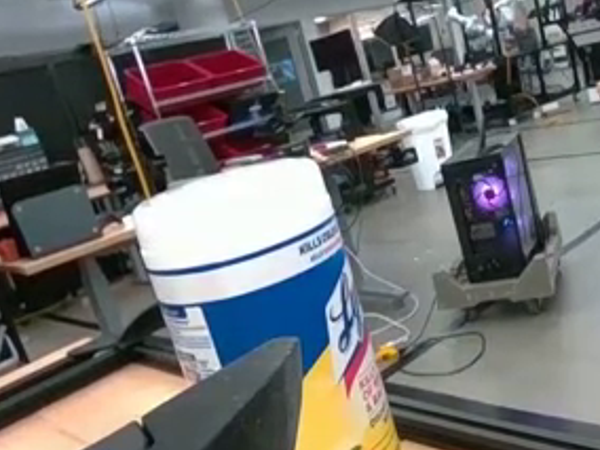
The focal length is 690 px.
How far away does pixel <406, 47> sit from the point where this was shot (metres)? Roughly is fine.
4.50 m.
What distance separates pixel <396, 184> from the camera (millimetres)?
4728 mm.
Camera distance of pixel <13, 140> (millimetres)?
3531 mm.
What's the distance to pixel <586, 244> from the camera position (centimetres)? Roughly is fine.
309 cm.
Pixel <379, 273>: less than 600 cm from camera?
Yes.
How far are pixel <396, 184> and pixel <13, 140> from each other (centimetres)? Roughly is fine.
237 cm.
